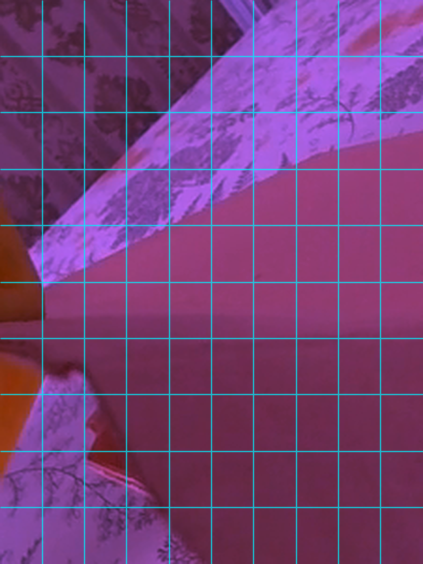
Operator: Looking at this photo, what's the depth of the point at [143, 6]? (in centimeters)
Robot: 74 cm
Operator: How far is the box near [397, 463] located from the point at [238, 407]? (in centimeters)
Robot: 2 cm
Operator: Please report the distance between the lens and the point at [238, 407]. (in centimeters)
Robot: 8 cm
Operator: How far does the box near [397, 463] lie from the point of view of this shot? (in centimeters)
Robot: 7 cm
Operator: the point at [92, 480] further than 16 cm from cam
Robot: yes
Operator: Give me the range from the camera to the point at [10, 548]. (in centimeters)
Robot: 27 cm
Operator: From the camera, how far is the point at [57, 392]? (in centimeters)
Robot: 35 cm
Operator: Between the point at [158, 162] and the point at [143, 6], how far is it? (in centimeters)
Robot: 26 cm
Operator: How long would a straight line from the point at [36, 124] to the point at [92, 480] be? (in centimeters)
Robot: 51 cm
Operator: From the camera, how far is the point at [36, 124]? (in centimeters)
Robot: 71 cm
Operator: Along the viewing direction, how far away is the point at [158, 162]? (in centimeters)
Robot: 56 cm
